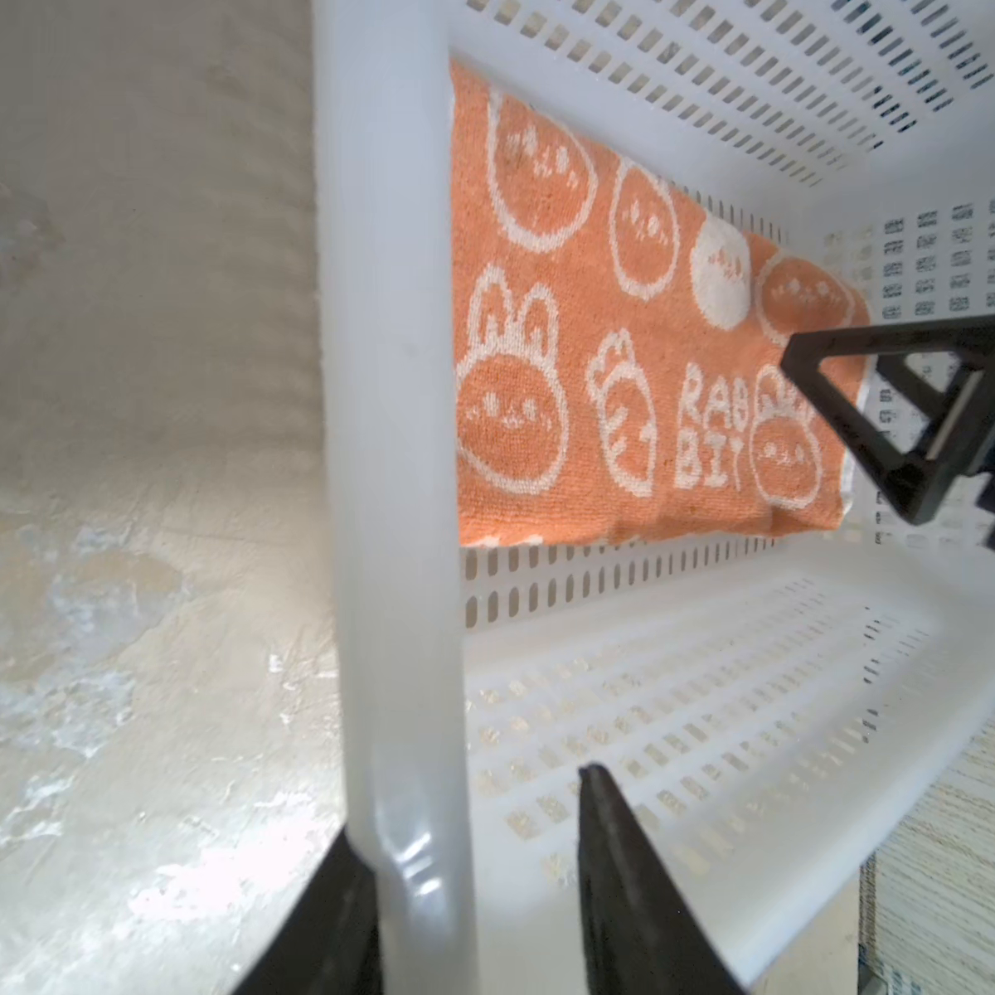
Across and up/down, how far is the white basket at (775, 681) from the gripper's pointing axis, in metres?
Shift 0.109 metres to the right and 0.072 metres down.
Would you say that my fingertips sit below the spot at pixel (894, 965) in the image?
No.
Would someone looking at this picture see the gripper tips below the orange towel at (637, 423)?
Yes.
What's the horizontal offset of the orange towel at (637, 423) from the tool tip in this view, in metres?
My estimate is 0.058 metres to the right.
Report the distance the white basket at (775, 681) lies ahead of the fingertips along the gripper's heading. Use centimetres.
Approx. 9.5 centimetres.
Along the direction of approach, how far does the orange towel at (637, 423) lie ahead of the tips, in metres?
About 0.141 metres, forward only.
